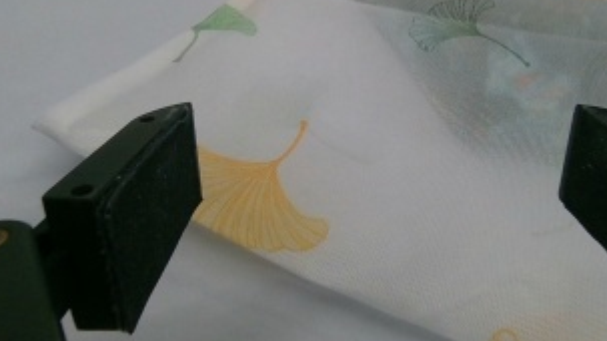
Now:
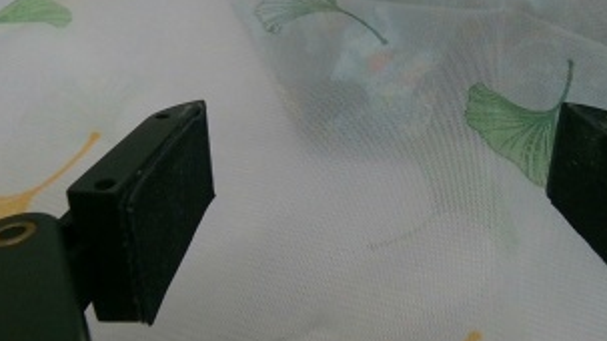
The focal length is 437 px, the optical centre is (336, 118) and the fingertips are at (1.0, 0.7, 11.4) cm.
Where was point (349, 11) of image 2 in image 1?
[491, 36]
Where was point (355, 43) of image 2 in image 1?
[501, 63]
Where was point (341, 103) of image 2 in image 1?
[496, 113]
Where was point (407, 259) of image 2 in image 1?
[567, 248]
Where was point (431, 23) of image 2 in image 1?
[566, 50]
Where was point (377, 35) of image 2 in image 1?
[519, 58]
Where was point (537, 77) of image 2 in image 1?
out of view
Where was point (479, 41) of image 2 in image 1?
out of view
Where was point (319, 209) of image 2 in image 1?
[487, 200]
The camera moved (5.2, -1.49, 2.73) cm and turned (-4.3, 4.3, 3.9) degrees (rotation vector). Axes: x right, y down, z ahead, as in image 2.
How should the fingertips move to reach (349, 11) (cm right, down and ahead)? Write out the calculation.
Match in image 1: (491, 36)
Lens distortion: small
Without the rotation = (491, 36) rotated by (4.3, -4.3, -3.9) degrees = (450, -5)
Disparity in x = 450 - 349 = 101 px
Pixels from centre = 450 - 336 = 114 px
Depth = (focal length · move right - pixels from centre · move ahead) / disparity = (437 · 5.2 - 114 · 2.73) / 101 = (2272.4 - 311.22) / 101 = 1961.18 / 101 = 19.4 cm
Right of the camera = (x - centre x) · depth / focal length = (349 - 336) · 19.4 / 437 = 0.6 cm
Down from the camera = (y - centre y) · depth / focal length = (11 - 118) · 19.4 / 437 = -4.8 cm
From the fingertips = (right, down, depth) - fingertips = (0.6, -4.8, 19.4) - (1.0, 0.7, 11.4) = (-0.4, -5.5, 8.0) cm
Between the fingers? no
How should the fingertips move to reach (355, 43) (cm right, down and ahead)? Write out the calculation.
Match in image 1: (501, 63)
Lens distortion: small
Without the rotation = (501, 63) rotated by (4.3, -4.3, -3.9) degrees = (461, 21)
Disparity in x = 461 - 355 = 106 px
Pixels from centre = 461 - 336 = 125 px
Depth = (focal length · move right - pixels from centre · move ahead) / disparity = (437 · 5.2 - 125 · 2.73) / 106 = (2272.4 - 341.25) / 106 = 1931.15 / 106 = 18.2 cm
Right of the camera = (x - centre x) · depth / focal length = (355 - 336) · 18.2 / 437 = 0.8 cm
Down from the camera = (y - centre y) · depth / focal length = (43 - 118) · 18.2 / 437 = -3.1 cm
From the fingertips = (right, down, depth) - fingertips = (0.8, -3.1, 18.2) - (1.0, 0.7, 11.4) = (-0.2, -3.8, 6.8) cm
Between the fingers? no
